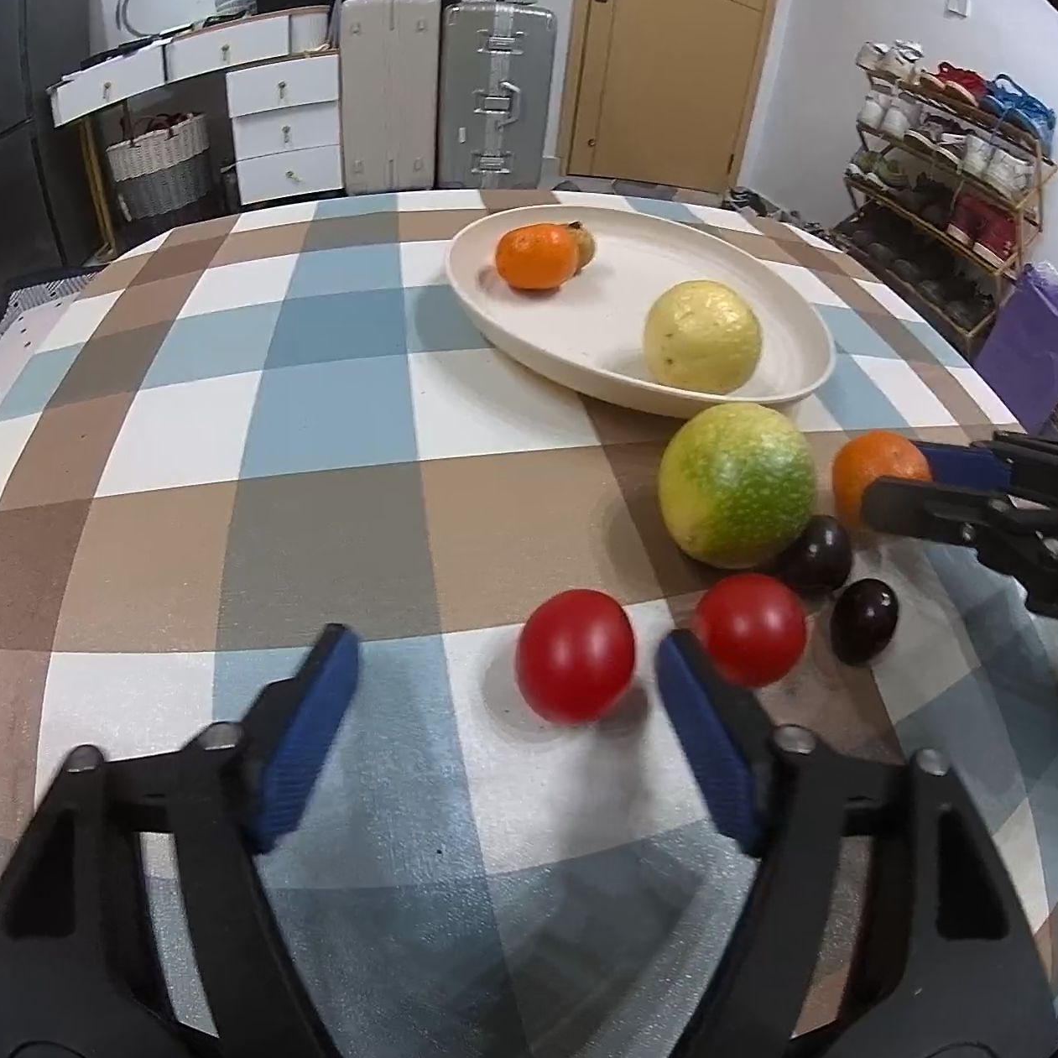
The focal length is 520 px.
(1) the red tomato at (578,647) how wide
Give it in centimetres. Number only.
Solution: 3.0
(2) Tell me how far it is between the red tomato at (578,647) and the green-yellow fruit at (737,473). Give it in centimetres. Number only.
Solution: 6.9
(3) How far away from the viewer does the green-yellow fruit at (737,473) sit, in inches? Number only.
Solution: 5.5
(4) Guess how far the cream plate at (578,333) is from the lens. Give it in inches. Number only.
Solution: 10.0
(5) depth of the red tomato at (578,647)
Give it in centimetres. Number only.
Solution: 12.0
